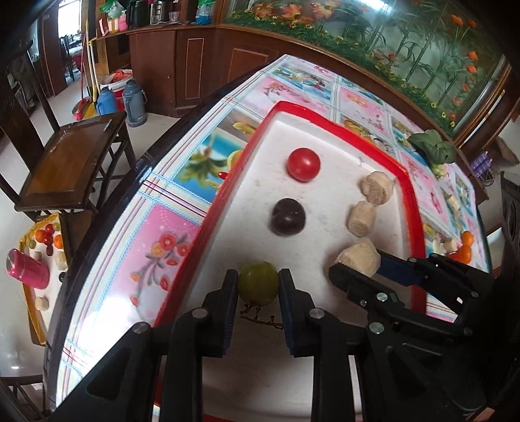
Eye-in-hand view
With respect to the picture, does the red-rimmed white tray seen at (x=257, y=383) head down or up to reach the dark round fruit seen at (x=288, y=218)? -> Up
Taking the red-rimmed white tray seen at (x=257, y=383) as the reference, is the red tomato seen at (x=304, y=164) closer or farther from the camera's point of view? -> Farther
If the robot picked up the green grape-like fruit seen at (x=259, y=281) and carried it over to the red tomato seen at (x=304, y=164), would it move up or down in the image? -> Up
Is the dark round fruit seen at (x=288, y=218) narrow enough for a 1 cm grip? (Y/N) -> N
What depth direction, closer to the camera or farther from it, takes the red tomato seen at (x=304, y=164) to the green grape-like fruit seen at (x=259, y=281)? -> Closer
